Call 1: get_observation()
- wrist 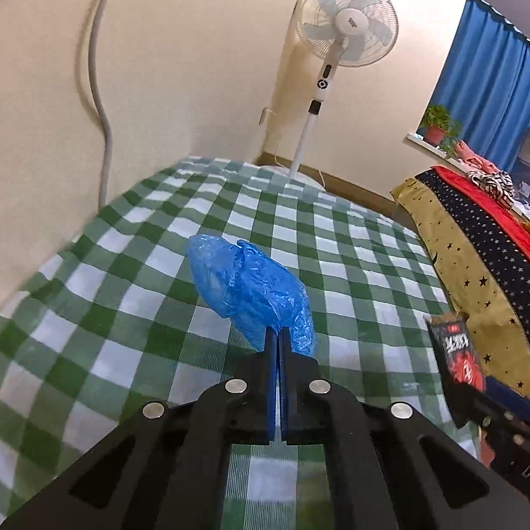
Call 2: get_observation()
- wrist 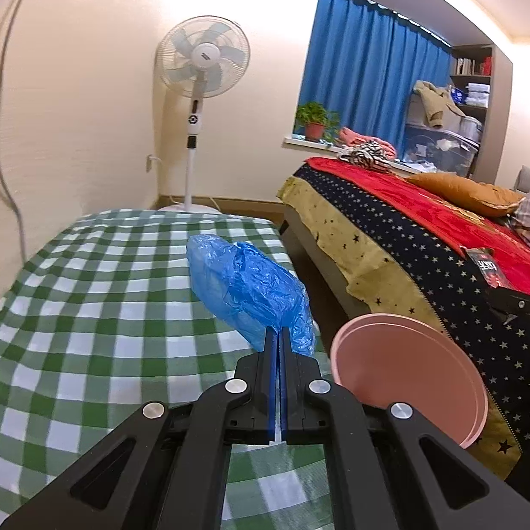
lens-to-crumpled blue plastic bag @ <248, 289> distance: 12.6 cm.
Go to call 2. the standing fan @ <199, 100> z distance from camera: 107.0 cm.
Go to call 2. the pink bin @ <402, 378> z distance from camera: 41.0 cm.
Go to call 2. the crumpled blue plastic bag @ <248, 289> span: 8.9 cm.
